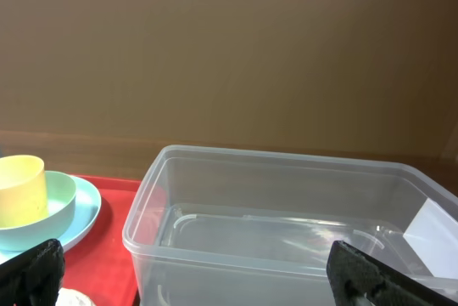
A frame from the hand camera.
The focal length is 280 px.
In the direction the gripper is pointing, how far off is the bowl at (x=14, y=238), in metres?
About 0.149m
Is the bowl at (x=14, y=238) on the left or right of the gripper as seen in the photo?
Left
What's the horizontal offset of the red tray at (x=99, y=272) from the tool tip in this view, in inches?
Left by 4.2in
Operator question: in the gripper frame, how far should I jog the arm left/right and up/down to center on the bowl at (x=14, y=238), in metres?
Left by 0.191m, down by 0.130m
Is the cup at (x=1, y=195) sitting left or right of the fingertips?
Left
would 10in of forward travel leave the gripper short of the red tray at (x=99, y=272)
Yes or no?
No
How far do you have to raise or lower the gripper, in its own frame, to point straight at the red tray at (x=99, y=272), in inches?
Down by 6.7in
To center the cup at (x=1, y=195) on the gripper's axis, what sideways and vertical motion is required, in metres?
Left by 0.198m, down by 0.083m
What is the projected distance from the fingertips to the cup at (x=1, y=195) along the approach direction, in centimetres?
About 15.9cm
